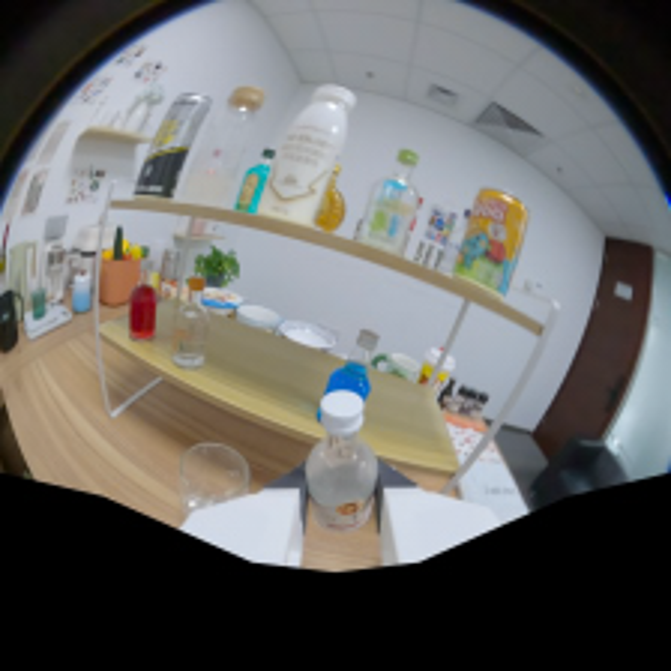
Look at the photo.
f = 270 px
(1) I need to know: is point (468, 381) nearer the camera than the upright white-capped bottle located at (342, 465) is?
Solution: no
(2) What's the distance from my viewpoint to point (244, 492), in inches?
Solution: I'd estimate 6.7 in.
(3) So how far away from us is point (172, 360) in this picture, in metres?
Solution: The depth is 0.253 m.
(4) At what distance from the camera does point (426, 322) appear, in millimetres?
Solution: Somewhere near 2009 mm.
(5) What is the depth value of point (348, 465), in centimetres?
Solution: I'd estimate 9.7 cm.
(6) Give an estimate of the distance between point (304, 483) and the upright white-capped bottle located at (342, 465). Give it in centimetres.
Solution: Roughly 2.4 cm.
